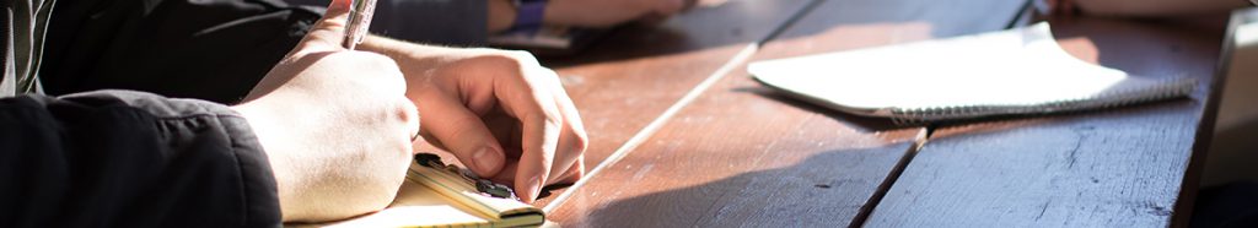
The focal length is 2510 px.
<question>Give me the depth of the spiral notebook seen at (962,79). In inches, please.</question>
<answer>64.2 in.</answer>
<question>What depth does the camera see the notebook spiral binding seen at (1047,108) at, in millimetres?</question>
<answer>1552 mm.</answer>
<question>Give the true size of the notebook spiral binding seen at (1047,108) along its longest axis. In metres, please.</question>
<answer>0.191 m.</answer>
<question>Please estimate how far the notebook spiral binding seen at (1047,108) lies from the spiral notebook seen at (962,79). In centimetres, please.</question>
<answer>9.1 cm.</answer>
